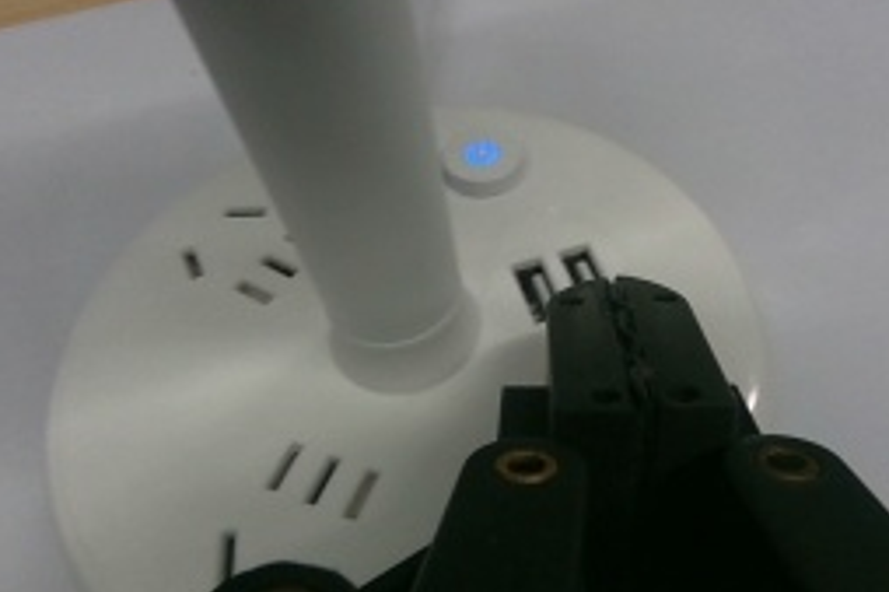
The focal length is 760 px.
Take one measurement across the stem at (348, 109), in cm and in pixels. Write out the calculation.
Actual span ≈ 2.2 cm
Opposite edges: (249, 156), (423, 75)
Span in pixels = √((423 - 249)² + (156 - 75)²) = 192 px
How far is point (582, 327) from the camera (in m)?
0.093
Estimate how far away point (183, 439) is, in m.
0.114
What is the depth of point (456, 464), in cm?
11.0
